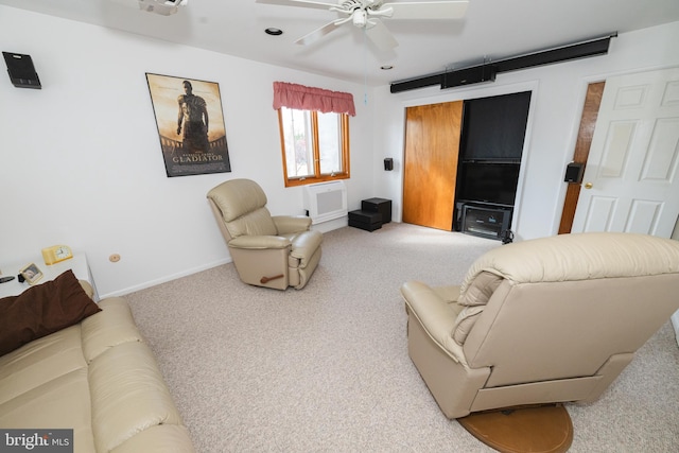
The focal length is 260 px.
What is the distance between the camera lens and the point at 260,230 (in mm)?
2803

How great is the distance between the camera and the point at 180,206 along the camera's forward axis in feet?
9.15

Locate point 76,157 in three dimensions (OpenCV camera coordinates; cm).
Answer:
(-219, -57, 218)

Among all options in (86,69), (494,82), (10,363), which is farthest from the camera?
(494,82)

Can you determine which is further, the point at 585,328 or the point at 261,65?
the point at 261,65

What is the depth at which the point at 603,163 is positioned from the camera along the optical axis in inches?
107

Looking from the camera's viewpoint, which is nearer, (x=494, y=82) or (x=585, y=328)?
(x=585, y=328)

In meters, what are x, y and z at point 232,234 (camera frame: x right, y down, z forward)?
(-1.01, 0.08, 2.49)

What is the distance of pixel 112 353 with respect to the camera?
116 cm

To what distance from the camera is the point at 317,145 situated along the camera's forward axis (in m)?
3.94

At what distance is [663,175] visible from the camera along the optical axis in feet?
8.04

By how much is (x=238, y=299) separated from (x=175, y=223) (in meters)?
1.13

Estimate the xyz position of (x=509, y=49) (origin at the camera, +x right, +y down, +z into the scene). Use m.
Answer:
(1.87, -1.95, 2.87)

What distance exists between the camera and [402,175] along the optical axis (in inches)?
181

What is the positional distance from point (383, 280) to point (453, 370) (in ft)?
5.21

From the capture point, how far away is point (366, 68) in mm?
3406

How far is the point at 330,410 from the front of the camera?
1390 mm

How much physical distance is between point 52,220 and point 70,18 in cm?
158

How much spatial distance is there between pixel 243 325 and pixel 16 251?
1.86m

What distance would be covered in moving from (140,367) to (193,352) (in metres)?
0.77

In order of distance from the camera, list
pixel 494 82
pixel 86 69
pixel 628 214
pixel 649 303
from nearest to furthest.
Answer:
pixel 649 303 < pixel 86 69 < pixel 628 214 < pixel 494 82

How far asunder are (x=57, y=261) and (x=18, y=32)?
168 centimetres

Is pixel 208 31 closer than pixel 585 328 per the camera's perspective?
No
